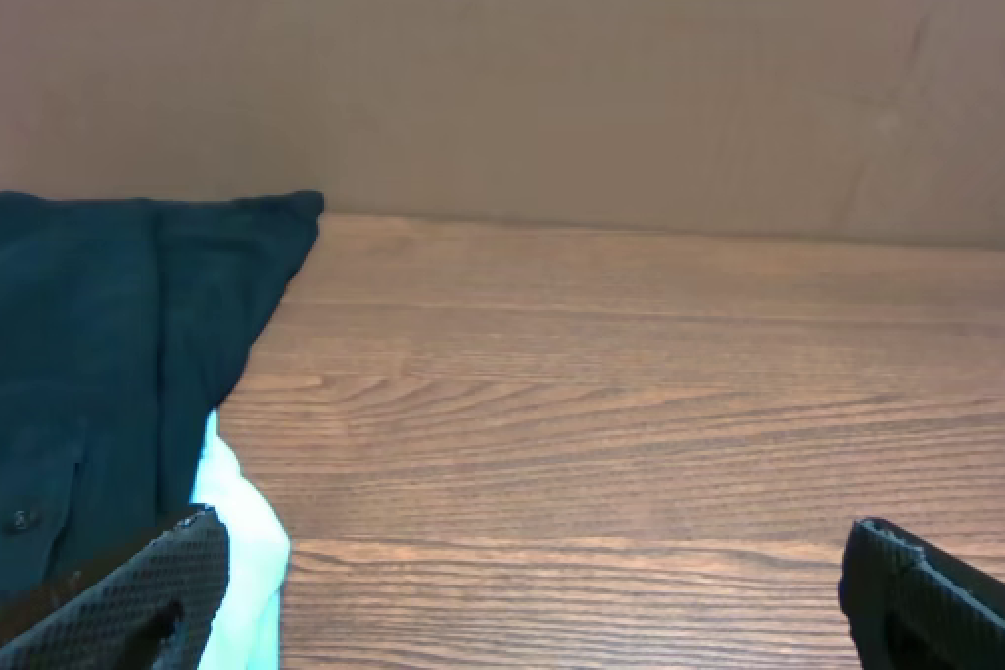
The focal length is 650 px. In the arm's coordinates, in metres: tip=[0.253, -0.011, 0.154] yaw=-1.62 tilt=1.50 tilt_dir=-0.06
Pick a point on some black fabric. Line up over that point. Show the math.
Black fabric: pixel (90, 305)
Where the gripper would land: below the image
Gap right in the image ≈ -0.262 m
Gap up in the image ≈ 0.274 m
Image right, in the arm's axes = (cos(yaw), sin(yaw)) = (cos(-1.62), sin(-1.62)) = (-0.049, -0.999)
Image up, in the arm's axes = (-sin(yaw), cos(yaw)) = (0.999, -0.049)
Move = gap right × image right + gap up × image up = -0.262 × (-0.049, -0.999) + 0.274 × (0.999, -0.049) = (0.287, 0.248) m
Goal = tip + move = (0.253, -0.011) + (0.287, 0.248) = (0.540, 0.237) m
Length of the move = √(0.287² + 0.248²) = 0.379 m
Lined up already (within 0.02 m)? 0.379 ≥ 0.02, so no
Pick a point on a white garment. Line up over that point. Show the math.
White garment: pixel (245, 623)
Where the gripper would land: below the image
Gap right in the image ≈ -0.097 m
Gap up in the image ≈ 0.087 m
Image right, in the arm's axes = (cos(yaw), sin(yaw)) = (cos(-1.62), sin(-1.62)) = (-0.049, -0.999)
Image up, in the arm's axes = (-sin(yaw), cos(yaw)) = (0.999, -0.049)
Move = gap right × image right + gap up × image up = -0.097 × (-0.049, -0.999) + 0.087 × (0.999, -0.049) = (0.092, 0.093) m
Goal = tip + move = (0.253, -0.011) + (0.092, 0.093) = (0.345, 0.082) m
Length of the move = √(0.092² + 0.093²) = 0.131 m
Lined up already (within 0.02 m)? 0.131 ≥ 0.02, so no
